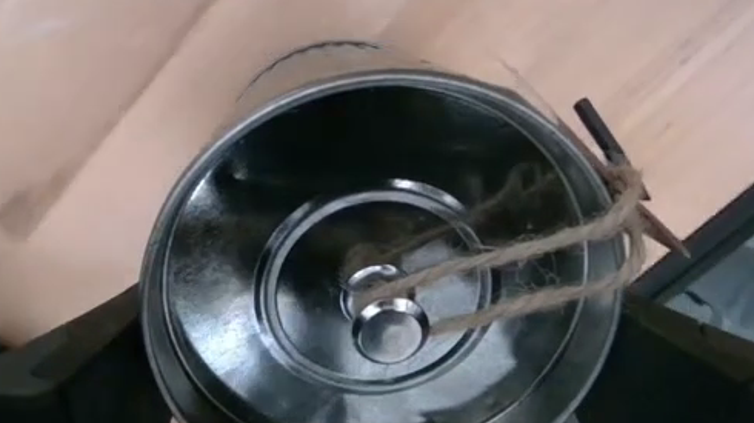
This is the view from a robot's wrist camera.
The silver holder near <391, 333> is located 3.3 centimetres from the end effector's fingertips.
